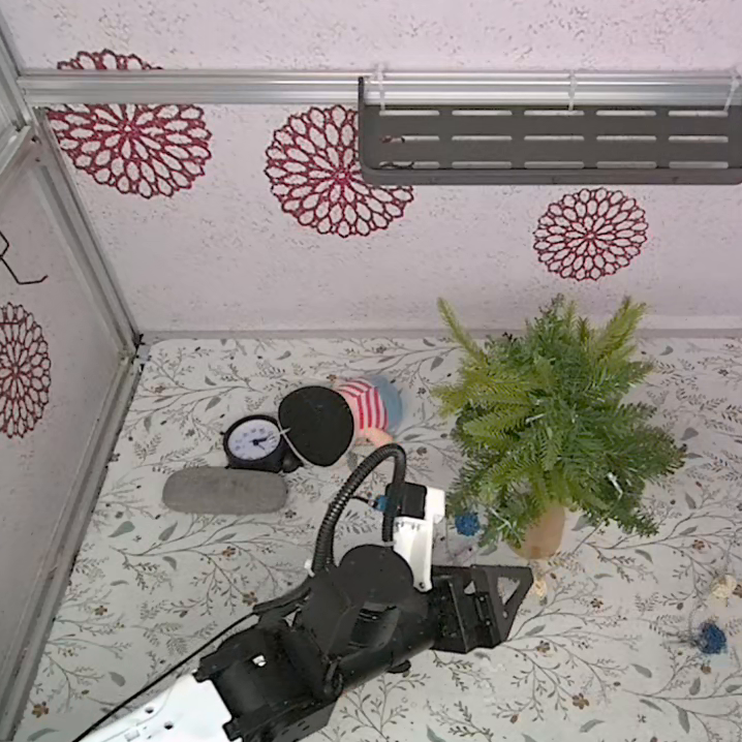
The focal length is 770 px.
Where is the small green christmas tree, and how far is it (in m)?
(552, 425), 0.749 m
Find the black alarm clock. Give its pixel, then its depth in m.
(250, 441), 1.072 m
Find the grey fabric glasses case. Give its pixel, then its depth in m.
(204, 490), 1.018 m
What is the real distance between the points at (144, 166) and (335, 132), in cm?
26.8
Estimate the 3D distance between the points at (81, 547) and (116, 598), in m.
0.10
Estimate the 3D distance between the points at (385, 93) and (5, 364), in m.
0.58
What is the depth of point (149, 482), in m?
1.06
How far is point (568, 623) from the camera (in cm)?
93.2
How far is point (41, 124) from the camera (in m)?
0.98
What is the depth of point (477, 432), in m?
0.75
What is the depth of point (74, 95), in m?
0.94
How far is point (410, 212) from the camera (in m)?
1.11
